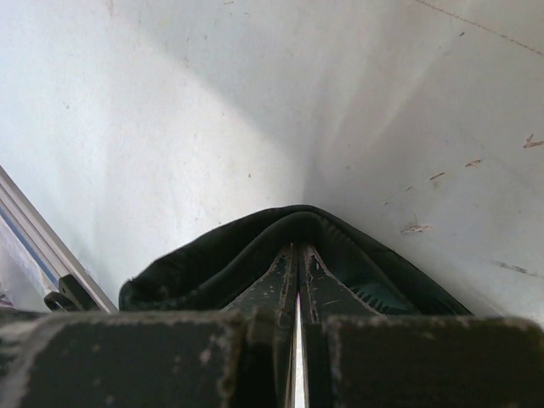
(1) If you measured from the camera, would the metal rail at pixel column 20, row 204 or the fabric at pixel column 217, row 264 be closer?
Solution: the fabric
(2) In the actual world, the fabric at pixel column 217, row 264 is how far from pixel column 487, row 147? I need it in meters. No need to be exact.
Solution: 0.09 m
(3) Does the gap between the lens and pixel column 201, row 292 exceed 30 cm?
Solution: no
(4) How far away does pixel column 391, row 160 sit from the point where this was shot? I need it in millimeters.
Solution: 117 mm
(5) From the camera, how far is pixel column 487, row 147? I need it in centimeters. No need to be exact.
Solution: 10 cm
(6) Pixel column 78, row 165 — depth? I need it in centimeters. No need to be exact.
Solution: 27 cm
